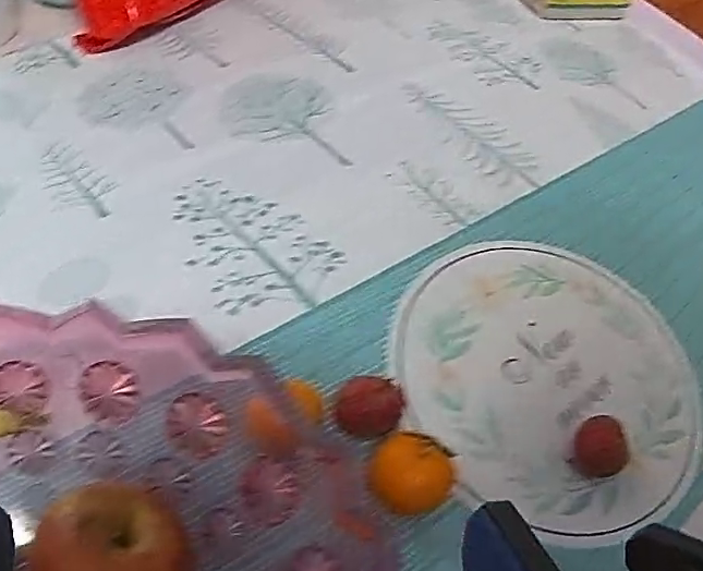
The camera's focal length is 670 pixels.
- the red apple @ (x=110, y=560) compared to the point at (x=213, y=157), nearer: the red apple @ (x=110, y=560)
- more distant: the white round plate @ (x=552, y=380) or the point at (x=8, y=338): the white round plate @ (x=552, y=380)
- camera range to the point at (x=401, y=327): 38.6 centimetres
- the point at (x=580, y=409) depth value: 36.7 centimetres
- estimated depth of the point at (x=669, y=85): 63.9 centimetres
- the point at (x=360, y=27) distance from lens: 60.9 centimetres
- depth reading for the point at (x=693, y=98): 63.2 centimetres
